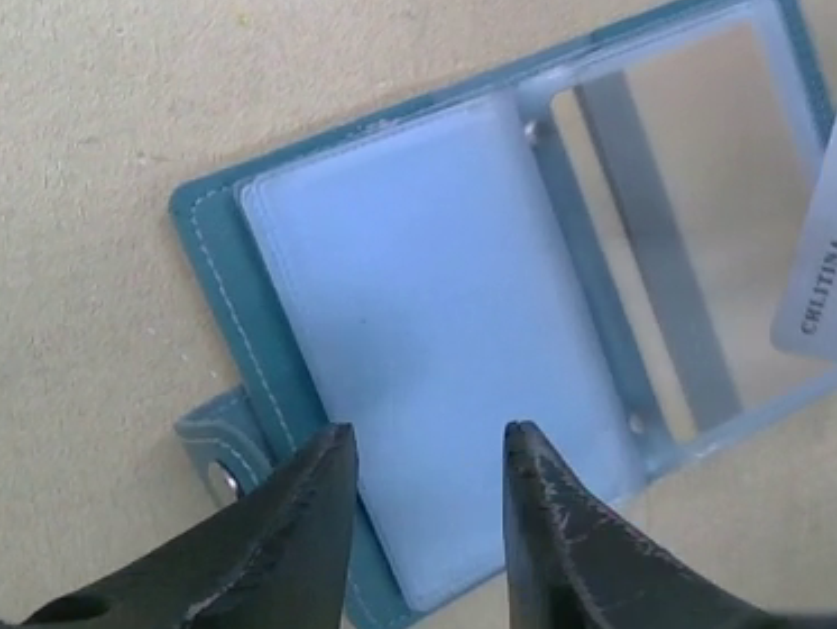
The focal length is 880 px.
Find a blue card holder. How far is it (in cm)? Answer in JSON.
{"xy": [546, 241], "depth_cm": 19.0}
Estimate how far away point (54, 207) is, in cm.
16.4
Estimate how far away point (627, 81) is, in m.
0.20
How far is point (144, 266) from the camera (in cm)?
17.1
